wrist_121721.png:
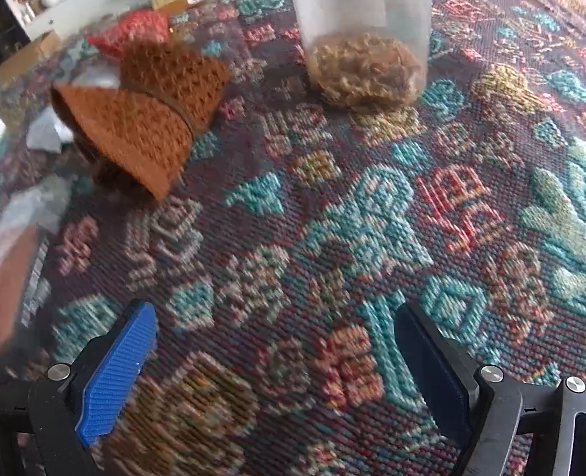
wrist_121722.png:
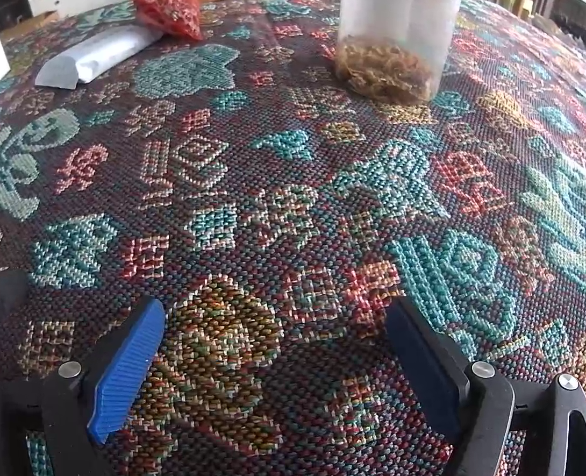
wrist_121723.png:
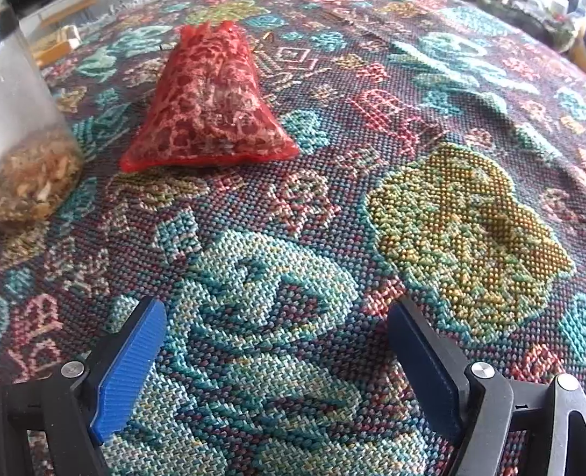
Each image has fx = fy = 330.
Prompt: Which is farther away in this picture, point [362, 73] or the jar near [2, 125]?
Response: point [362, 73]

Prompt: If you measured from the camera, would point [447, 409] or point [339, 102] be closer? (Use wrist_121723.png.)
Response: point [447, 409]

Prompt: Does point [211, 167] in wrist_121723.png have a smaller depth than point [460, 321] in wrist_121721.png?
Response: No

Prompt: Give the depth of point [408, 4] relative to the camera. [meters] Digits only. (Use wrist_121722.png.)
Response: 0.156

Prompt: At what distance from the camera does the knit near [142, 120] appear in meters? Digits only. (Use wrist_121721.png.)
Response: 0.158

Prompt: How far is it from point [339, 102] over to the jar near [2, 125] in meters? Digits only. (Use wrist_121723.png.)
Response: 0.199

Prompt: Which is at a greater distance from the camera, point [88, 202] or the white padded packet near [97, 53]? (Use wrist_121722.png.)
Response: white padded packet near [97, 53]

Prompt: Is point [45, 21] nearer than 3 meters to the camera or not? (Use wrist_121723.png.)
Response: Yes

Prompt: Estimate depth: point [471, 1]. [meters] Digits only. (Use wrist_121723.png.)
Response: 0.540

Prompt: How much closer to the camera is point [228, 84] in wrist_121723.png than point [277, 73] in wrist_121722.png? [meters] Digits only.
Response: 0.076

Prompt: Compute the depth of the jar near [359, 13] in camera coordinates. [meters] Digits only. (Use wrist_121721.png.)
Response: 0.140

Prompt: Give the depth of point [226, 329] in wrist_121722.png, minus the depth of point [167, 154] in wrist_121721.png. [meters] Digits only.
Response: -0.050

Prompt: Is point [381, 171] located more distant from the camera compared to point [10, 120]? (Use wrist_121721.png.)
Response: No

